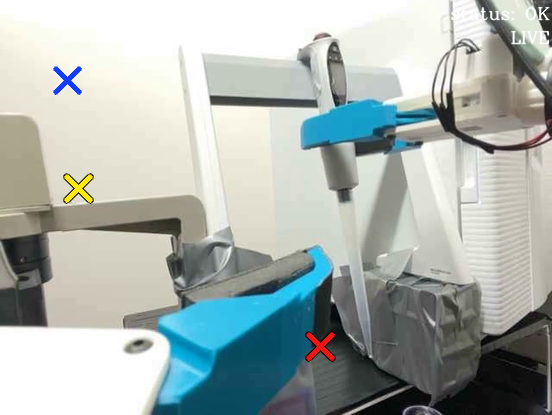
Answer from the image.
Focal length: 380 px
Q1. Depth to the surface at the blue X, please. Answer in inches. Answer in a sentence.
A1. Relative to the camera, the surface at the blue X sits at a depth of 40.0 in.

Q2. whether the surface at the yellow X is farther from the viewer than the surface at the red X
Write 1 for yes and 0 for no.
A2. 1

